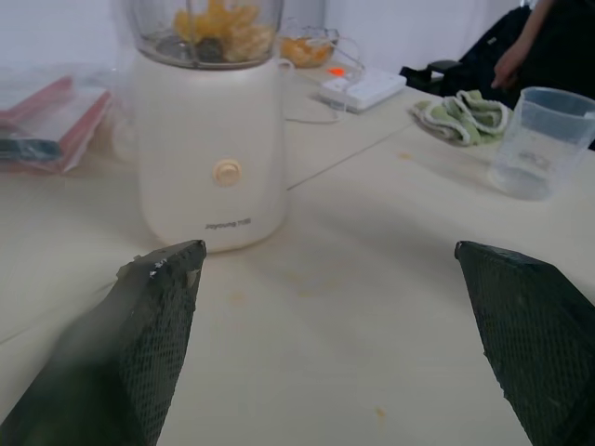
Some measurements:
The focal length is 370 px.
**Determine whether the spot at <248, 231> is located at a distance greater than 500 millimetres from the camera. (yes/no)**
no

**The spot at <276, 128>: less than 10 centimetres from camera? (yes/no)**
no

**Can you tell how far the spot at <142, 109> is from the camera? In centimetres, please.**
about 26.4 centimetres

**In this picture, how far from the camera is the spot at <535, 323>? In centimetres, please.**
about 6.9 centimetres

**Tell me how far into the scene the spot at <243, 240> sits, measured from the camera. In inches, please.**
about 12.4 inches

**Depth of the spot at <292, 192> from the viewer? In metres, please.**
about 0.411 metres

